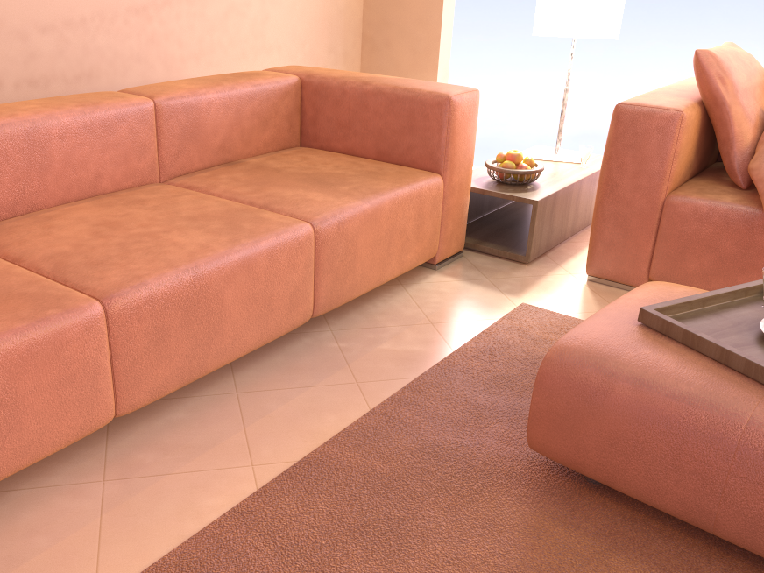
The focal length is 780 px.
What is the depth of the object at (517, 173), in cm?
316.8
